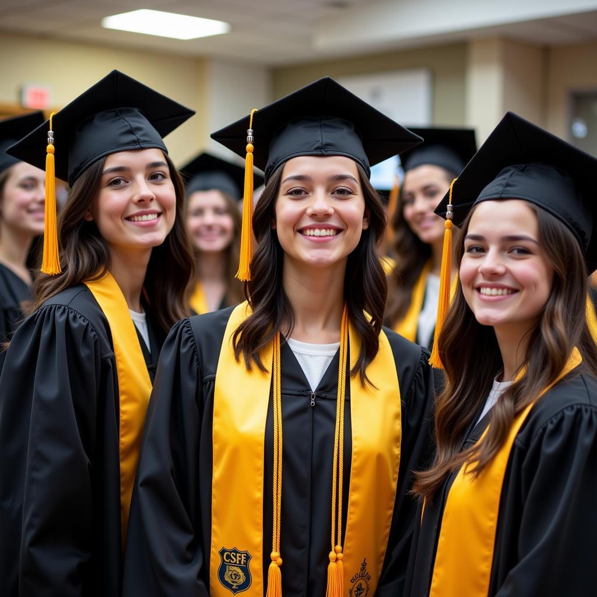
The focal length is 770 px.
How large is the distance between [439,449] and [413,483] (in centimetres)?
19

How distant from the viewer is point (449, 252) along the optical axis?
223cm

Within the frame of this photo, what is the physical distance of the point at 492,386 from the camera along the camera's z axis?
206 cm

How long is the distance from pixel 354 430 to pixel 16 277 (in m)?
2.29

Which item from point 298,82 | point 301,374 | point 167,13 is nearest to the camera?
point 301,374

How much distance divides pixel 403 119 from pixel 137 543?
325 inches

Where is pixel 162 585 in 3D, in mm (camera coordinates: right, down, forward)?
(-363, 766, 2057)

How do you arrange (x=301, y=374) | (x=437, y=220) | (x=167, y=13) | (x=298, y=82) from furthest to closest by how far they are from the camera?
1. (x=298, y=82)
2. (x=167, y=13)
3. (x=437, y=220)
4. (x=301, y=374)

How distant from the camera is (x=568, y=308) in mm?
1815

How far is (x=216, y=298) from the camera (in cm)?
467

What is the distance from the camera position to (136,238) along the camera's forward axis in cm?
255

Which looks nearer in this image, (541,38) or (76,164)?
(76,164)

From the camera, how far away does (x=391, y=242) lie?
4633 millimetres

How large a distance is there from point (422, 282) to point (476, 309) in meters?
2.16

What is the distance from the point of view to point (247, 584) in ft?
6.95

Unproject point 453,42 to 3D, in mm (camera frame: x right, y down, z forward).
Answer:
(1796, -2954, 8906)

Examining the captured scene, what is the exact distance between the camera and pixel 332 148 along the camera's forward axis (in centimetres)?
226

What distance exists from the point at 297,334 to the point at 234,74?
931 cm

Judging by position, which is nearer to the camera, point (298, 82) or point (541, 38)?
point (541, 38)

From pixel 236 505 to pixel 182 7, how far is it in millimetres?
6842

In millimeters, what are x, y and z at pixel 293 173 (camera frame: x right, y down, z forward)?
(-14, -365, 2252)

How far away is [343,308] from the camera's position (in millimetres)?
2414
